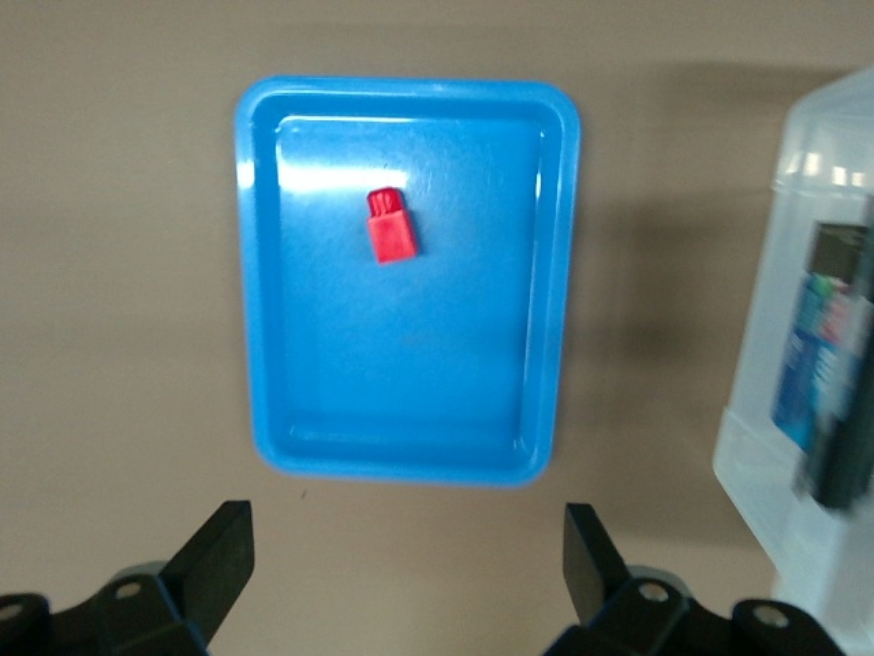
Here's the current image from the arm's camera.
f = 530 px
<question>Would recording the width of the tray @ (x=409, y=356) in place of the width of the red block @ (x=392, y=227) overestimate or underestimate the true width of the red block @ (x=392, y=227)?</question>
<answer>overestimate</answer>
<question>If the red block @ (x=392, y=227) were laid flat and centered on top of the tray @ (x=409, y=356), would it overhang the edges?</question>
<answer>no</answer>
